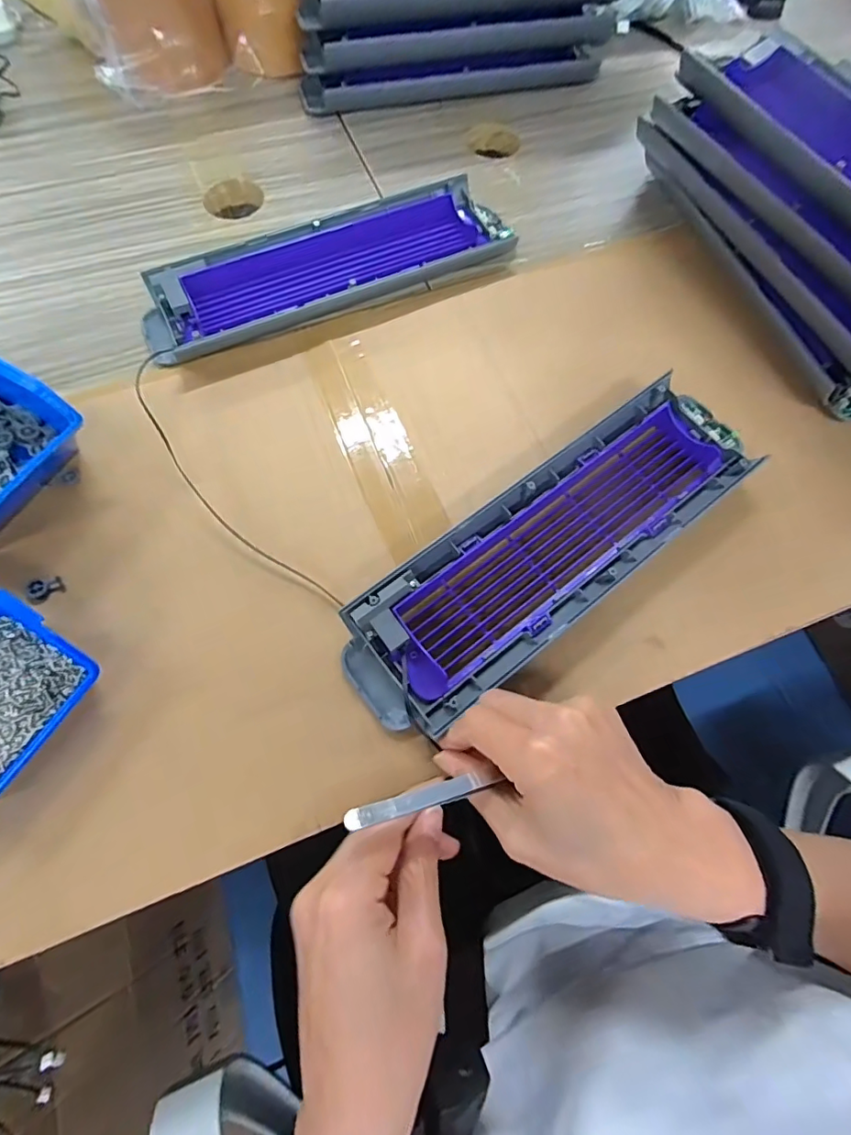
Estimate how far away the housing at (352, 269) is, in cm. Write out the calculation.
Endpoints: (141, 323), (497, 215)
Actual size ≈ 28.5 cm
Size in the image = √((497 - 141)² + (323 - 215)²) = 372 px
Focal length ≈ 520 px
Distance from the camera = focal length · actual size / size in the image = 520 · 28.5 / 372 = 39.8 cm
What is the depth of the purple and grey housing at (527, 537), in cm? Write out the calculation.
Endpoints: (362, 699), (702, 408)
Actual size ≈ 27.0 cm
Size in the image = √((702 - 362)² + (699 - 408)²) = 448 px
Distance from the camera = focal length · actual size / size in the image = 520 · 27.0 / 448 = 31.3 cm
